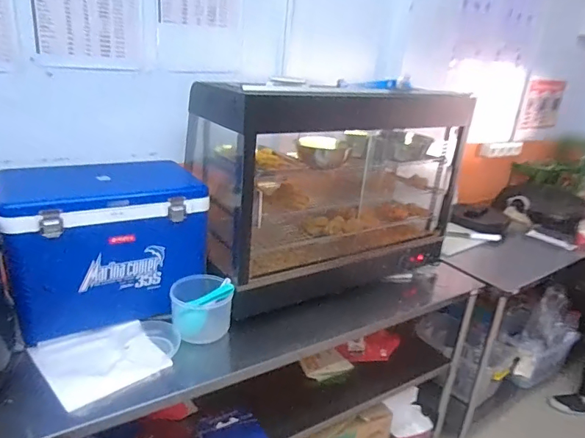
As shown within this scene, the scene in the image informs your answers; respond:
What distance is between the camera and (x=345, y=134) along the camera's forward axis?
1719 mm

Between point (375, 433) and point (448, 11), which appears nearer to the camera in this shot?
point (375, 433)

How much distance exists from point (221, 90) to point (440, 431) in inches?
78.09

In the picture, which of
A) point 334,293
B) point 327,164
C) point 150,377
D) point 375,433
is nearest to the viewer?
point 150,377

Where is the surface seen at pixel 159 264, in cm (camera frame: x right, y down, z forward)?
(-40.7, 13.9, 136.6)

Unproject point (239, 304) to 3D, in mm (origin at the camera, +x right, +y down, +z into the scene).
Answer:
(-166, 270, 1402)

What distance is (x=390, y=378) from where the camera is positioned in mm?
2070

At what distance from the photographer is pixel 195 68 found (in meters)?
1.79

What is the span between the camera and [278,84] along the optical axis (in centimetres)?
134.3

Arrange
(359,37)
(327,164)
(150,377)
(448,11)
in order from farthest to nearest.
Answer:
(448,11)
(359,37)
(327,164)
(150,377)

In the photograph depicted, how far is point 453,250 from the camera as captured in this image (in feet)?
7.62

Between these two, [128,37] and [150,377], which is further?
[128,37]

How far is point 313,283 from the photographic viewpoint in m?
1.60

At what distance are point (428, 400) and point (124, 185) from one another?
1738mm

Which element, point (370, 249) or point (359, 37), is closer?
point (370, 249)

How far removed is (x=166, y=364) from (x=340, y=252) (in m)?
0.74

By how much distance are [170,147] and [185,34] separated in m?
0.47

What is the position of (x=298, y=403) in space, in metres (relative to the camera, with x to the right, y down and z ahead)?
(0.023, 0.683, 1.644)

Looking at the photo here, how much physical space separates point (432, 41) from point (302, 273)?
1.64m

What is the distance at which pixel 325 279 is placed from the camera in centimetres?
163.7

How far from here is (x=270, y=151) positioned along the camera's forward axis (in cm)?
158.4

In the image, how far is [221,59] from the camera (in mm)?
1835

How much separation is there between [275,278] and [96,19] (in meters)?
1.09
